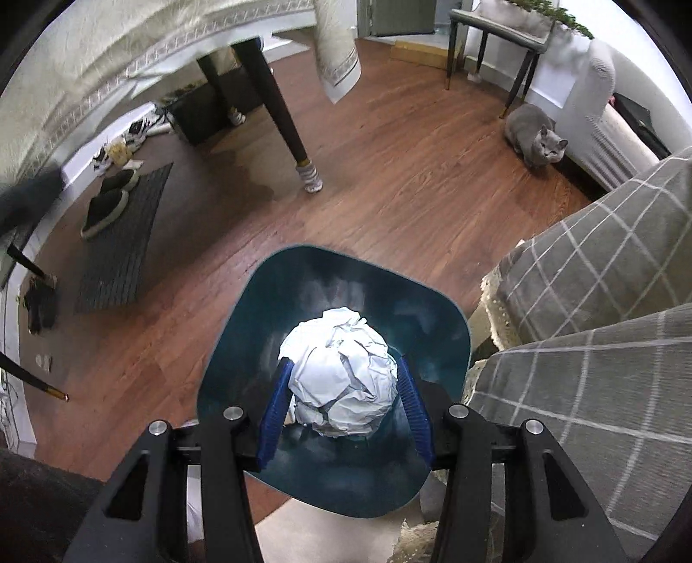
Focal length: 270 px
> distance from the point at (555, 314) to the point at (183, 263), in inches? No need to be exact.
29
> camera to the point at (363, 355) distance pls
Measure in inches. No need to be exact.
4
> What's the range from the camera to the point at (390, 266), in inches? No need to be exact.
22
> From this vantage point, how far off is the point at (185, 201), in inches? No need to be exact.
27
